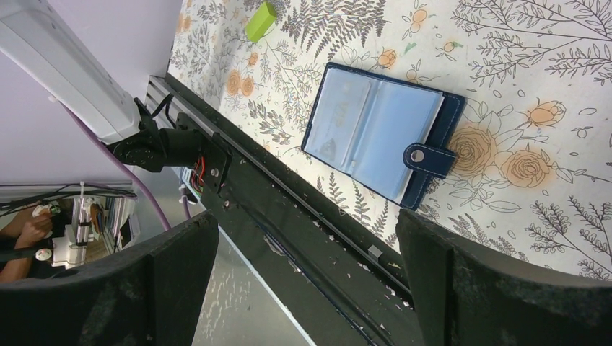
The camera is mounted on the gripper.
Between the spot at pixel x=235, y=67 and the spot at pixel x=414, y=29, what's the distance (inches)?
11.4 in.
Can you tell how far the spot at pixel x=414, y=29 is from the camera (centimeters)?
27.6 cm.
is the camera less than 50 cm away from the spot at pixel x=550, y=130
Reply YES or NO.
YES.
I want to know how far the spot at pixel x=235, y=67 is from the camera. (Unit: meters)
0.475 m.
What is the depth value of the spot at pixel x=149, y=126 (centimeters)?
44.2 cm.
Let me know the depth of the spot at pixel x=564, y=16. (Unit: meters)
0.205 m.
